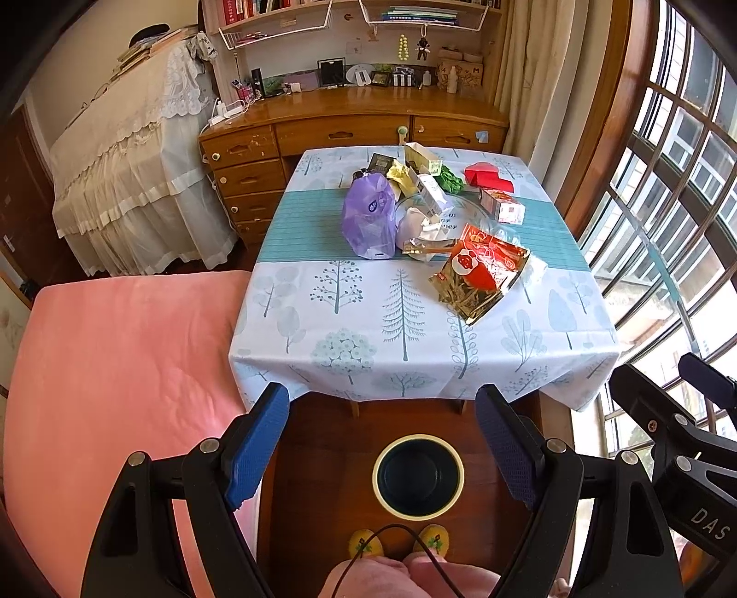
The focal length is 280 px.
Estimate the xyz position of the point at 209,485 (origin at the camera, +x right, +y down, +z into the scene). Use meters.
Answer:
(-0.047, 0.047, 0.057)

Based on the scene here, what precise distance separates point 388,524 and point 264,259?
2.629ft

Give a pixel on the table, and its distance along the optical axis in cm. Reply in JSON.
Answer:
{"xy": [323, 331], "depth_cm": 35.3}

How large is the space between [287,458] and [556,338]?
843 millimetres

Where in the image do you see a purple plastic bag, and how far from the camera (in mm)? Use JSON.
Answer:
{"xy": [369, 216], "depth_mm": 400}

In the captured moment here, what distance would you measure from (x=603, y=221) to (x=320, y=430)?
3.863ft

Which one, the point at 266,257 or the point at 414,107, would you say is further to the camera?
the point at 414,107

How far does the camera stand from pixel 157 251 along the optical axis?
1229 mm

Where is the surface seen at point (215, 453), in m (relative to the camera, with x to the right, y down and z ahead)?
(-0.051, 0.043, 0.070)

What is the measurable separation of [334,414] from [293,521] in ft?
1.305

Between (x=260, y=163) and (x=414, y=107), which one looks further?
(x=260, y=163)

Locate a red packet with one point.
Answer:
(488, 177)

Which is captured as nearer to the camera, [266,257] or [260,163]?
[266,257]

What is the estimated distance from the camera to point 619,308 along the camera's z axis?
0.727 m

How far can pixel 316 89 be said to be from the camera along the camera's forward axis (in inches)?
41.57

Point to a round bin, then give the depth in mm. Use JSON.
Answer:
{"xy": [418, 476], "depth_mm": 691}

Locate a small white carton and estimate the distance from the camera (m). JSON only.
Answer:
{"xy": [505, 207], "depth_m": 0.427}

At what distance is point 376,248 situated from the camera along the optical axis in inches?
16.23

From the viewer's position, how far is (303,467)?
79.3cm

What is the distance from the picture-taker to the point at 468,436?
2.788 ft

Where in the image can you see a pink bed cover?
[115, 368]

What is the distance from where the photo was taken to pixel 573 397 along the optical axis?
452 mm

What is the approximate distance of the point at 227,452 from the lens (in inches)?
2.78
